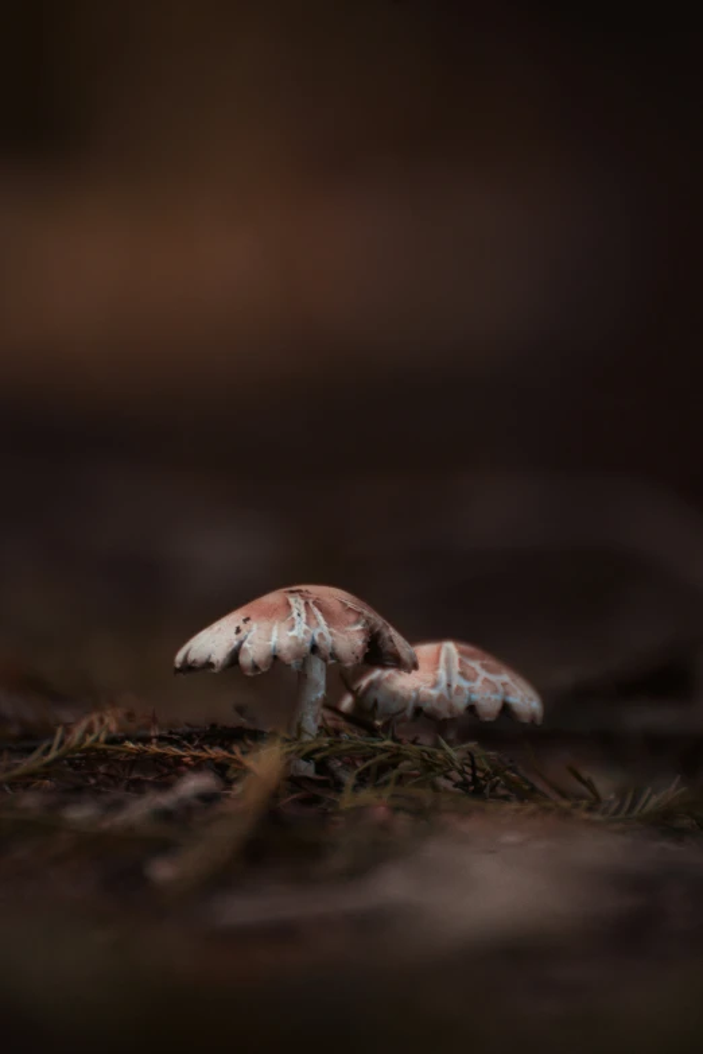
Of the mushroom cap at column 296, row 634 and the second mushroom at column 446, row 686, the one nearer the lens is the mushroom cap.
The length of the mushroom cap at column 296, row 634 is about 1.7 inches.
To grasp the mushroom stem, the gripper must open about 0.2 inches.
